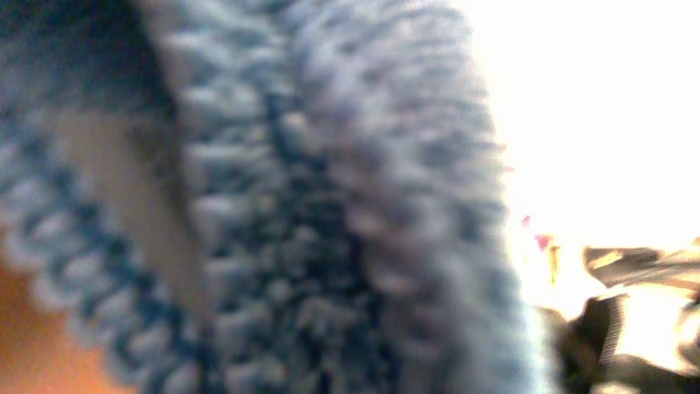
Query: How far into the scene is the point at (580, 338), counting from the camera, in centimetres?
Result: Depth: 21.9 centimetres.
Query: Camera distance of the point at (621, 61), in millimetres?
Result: About 636 millimetres.
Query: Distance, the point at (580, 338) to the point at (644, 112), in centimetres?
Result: 62.7 centimetres or so.
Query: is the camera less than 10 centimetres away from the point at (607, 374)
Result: Nope.
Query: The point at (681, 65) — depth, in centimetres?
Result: Maybe 61.1 centimetres.
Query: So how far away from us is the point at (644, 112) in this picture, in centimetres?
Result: Depth: 64.3 centimetres.
